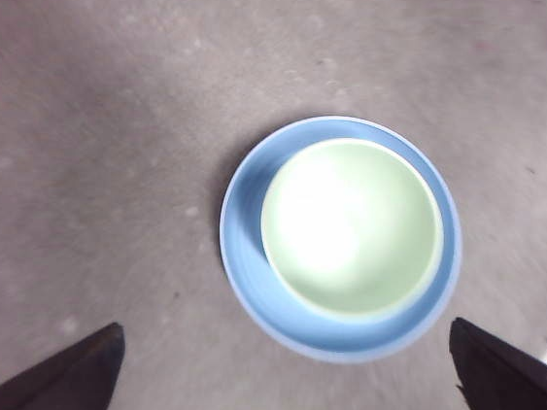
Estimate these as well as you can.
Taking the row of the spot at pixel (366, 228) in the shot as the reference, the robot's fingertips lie below it.
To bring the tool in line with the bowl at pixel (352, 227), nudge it right.
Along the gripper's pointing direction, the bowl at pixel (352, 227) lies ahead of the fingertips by 26 cm.
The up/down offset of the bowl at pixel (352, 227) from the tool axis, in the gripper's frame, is 6 cm down.
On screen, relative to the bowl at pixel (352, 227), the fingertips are lower.
